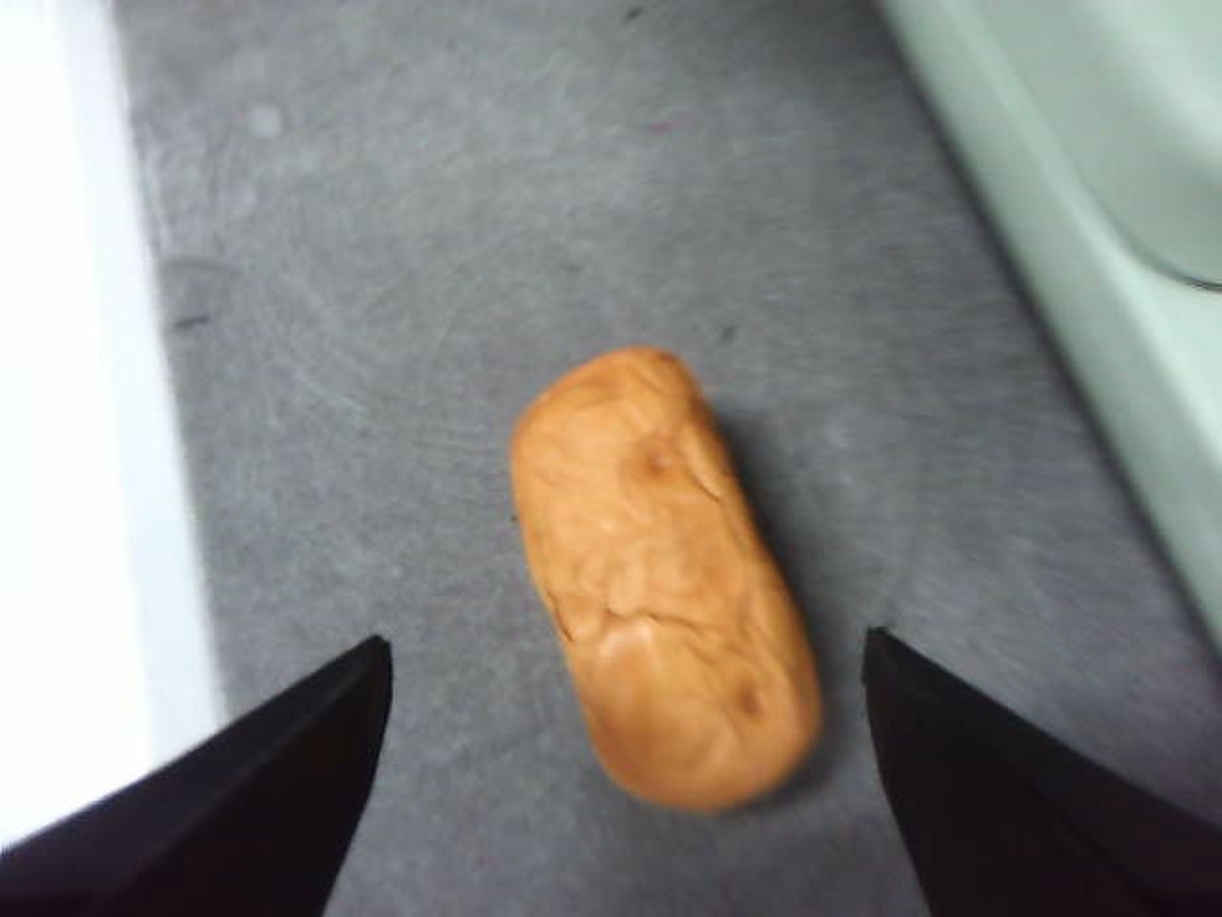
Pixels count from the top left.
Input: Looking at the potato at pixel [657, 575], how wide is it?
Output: approximately 4.2 cm
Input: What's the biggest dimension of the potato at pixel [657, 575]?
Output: approximately 9.1 cm
